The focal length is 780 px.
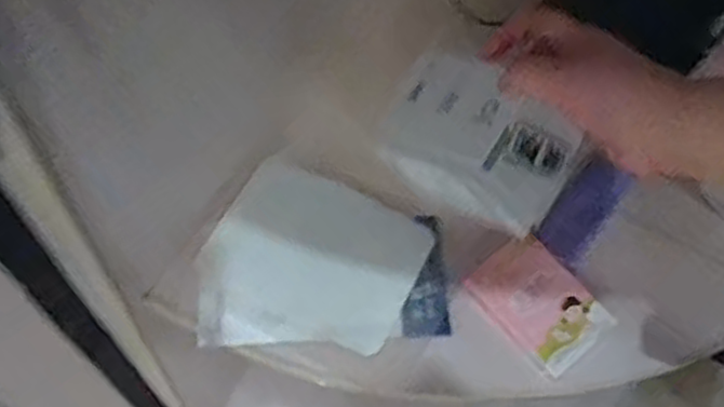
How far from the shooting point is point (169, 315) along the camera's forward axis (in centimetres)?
57.9

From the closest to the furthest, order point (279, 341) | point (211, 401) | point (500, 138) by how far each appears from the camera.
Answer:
point (500, 138) → point (279, 341) → point (211, 401)

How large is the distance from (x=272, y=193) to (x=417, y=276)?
127mm

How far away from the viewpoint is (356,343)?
558 millimetres

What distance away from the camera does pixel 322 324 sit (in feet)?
1.841

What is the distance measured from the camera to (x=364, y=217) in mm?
602

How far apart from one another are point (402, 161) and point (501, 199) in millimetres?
70

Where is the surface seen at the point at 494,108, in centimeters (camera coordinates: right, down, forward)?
(7.4, -5.3, 43.4)

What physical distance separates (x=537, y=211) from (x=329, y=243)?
0.189 metres

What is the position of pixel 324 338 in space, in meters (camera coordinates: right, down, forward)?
(-0.027, 0.097, 0.559)

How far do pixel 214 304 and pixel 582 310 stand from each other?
273 mm

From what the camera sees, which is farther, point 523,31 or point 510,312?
point 510,312

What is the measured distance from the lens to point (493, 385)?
22.07 inches

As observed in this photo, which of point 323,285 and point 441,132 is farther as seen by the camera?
point 323,285

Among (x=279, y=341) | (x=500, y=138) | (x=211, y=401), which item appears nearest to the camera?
(x=500, y=138)

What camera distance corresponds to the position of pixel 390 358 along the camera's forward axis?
1.834 feet

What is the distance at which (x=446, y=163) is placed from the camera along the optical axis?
0.447 meters

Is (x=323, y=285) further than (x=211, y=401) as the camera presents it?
No

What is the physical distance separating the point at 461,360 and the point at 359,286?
0.301 ft

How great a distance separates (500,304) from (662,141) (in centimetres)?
22.9

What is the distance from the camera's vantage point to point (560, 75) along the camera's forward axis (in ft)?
1.360

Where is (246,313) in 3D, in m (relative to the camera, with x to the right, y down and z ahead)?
(-0.083, 0.079, 0.560)

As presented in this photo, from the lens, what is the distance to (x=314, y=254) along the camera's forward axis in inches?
22.98
